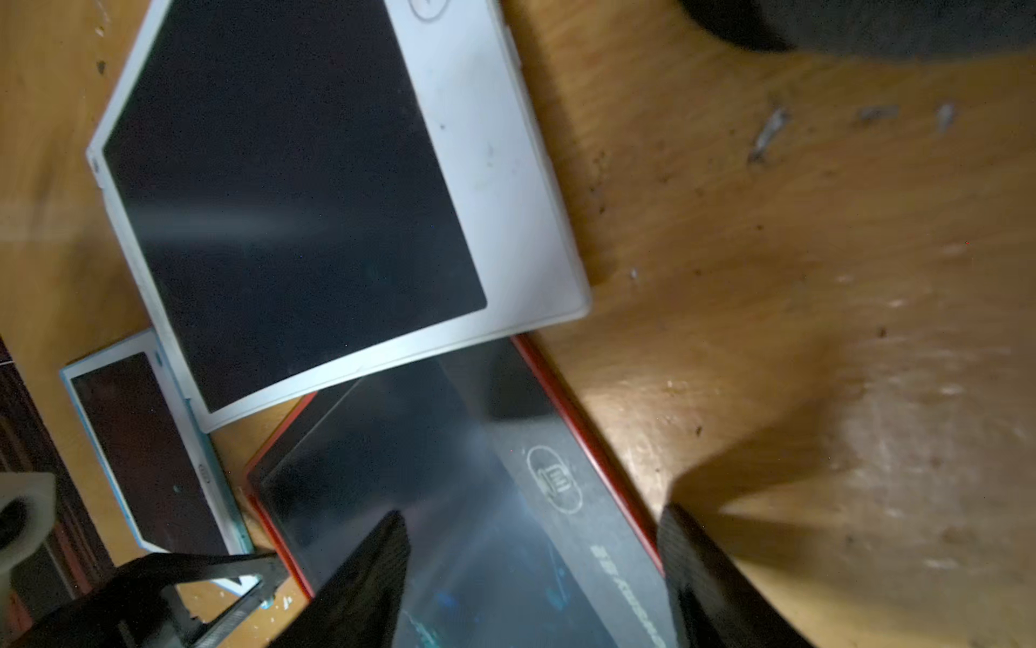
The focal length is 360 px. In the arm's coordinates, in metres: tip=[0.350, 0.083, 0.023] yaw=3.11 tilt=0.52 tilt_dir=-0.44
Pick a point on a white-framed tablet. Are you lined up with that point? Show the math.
White-framed tablet: at (318, 158)
Spot straight below the gripper: (541, 495)
Gap right in the image: about -0.077 m
Gap up in the image: about 0.090 m
Image right, in the arm's axes = (cos(yaw), sin(yaw)) = (cos(3.11), sin(3.11)) = (-1.000, 0.032)
Image up, in the arm's axes = (-sin(yaw), cos(yaw)) = (-0.032, -1.000)
Move = gap right * image right + gap up * image up = -0.077 * (-1.000, 0.032) + 0.090 * (-0.032, -1.000) = (0.074, -0.092) m
Target = tip + move = (0.350, 0.083) + (0.074, -0.092) = (0.424, -0.009) m
Length of the move = sqrt(0.074^2 + (-0.092)^2) = 0.118 m
Lined up (within 0.02 m)? 0.118 >= 0.02, so no
